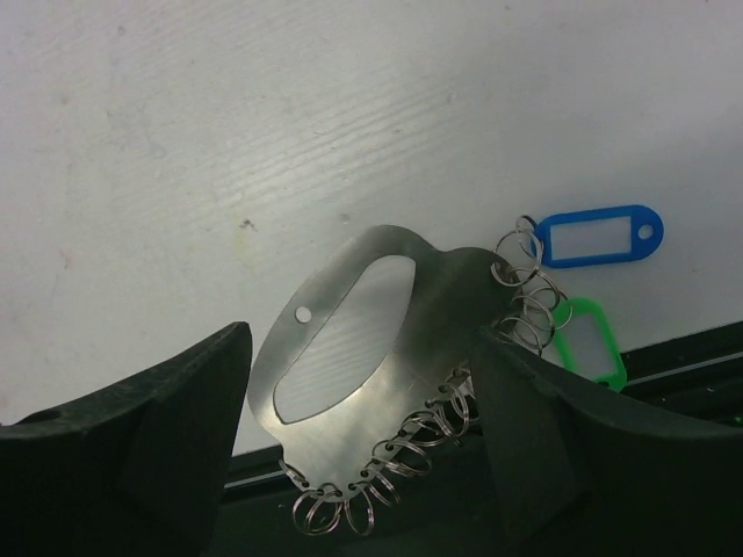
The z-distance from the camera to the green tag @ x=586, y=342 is 0.191 m.
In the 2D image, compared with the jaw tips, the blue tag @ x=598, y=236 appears higher.
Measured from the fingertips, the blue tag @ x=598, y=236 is 0.105 m away.
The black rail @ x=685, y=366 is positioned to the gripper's right.
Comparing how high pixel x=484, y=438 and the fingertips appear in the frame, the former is lower.
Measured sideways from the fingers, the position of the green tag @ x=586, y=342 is 0.094 m right.
